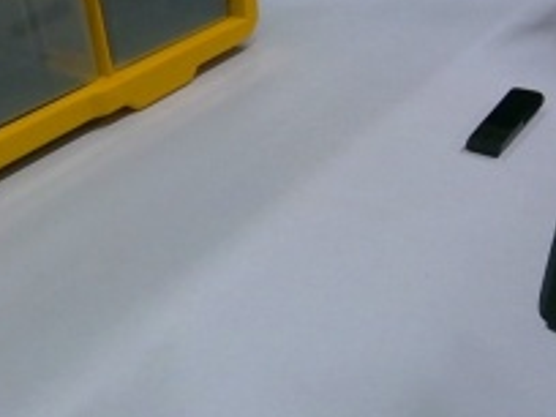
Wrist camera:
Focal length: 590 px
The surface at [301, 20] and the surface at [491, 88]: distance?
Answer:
Approx. 17.6cm.
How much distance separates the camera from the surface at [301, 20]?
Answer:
Approx. 47.8cm.
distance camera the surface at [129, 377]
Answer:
Approx. 19.6cm.
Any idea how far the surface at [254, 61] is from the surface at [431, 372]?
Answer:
Approx. 27.5cm.
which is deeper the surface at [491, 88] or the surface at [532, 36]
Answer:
The surface at [532, 36].
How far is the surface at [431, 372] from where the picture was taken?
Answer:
Approx. 19.9cm.
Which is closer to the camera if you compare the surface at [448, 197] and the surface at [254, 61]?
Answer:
The surface at [448, 197].
